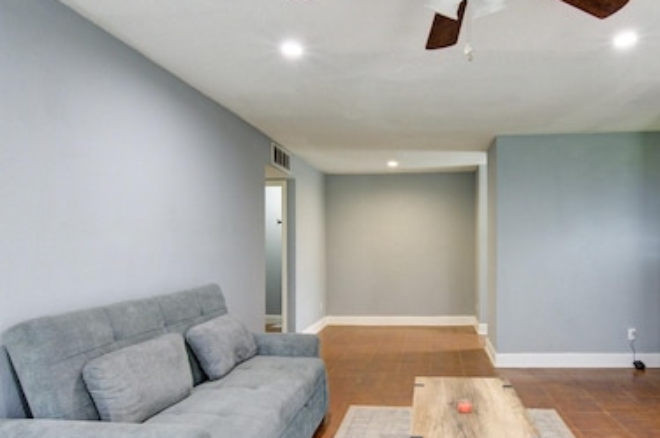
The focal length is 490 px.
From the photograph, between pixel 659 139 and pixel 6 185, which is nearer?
pixel 6 185

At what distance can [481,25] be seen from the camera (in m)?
2.53

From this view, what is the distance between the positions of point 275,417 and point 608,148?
14.3ft

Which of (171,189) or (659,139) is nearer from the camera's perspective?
(171,189)

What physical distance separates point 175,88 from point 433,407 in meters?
2.67

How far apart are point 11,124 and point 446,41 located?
1881 millimetres

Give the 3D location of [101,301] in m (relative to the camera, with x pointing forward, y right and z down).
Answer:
(2.75, -1.17, 0.44)

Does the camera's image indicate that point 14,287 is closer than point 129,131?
Yes

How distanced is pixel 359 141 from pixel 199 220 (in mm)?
2232

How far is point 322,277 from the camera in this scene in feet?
25.9

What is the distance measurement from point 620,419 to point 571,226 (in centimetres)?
215

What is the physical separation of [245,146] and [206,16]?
2.19 metres

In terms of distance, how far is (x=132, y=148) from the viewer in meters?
3.09

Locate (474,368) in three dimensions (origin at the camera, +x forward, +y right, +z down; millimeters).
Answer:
(4928, 1527, 1570)

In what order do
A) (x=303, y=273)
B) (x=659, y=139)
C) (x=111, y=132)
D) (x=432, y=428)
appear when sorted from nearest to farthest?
(x=432, y=428) < (x=111, y=132) < (x=659, y=139) < (x=303, y=273)

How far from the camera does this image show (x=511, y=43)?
8.95ft

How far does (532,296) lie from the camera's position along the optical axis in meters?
4.92

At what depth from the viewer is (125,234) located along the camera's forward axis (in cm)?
298

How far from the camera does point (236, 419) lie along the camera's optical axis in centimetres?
228

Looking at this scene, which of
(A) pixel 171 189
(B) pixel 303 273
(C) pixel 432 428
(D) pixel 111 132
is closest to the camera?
(C) pixel 432 428

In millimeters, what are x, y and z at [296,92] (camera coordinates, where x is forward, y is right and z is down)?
(3768, -220, -935)

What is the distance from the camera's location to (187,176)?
3697mm

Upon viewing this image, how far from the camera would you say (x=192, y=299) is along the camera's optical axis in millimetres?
3381
